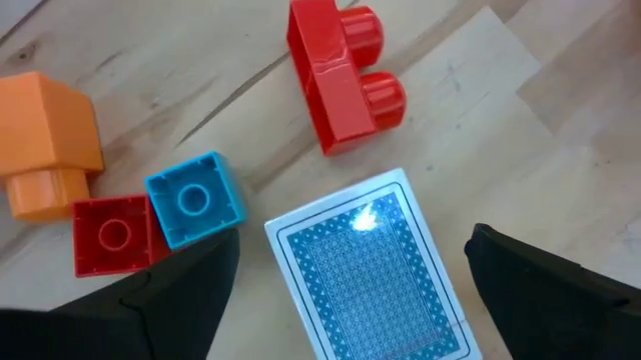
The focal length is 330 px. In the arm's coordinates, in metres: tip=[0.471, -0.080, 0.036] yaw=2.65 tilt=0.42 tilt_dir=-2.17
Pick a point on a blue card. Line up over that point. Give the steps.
Blue card: at (370, 269)
Going straight down, the gripper lands at: (344, 231)
Gap right in the picture ≈ 0.011 m
Gap up in the picture ≈ -0.017 m
Picture right, in the arm's axes = (cos(yaw), sin(yaw)) = (cos(2.65), sin(2.65)) = (-0.882, 0.472)
Picture up, in the arm's axes = (-sin(yaw), cos(yaw)) = (-0.472, -0.882)
Move = gap right × picture right + gap up × picture up = 0.011 × (-0.882, 0.472) + (-0.017) × (-0.472, -0.882) = (-0.002, 0.020) m
Goal = tip + move = (0.471, -0.080) + (-0.002, 0.020) = (0.469, -0.060) m
Length of the move = √((-0.002)² + 0.020²) = 0.02010 m
Lined up to begin with (within 0.02 m)? 0.02010 ≥ 0.02, so no
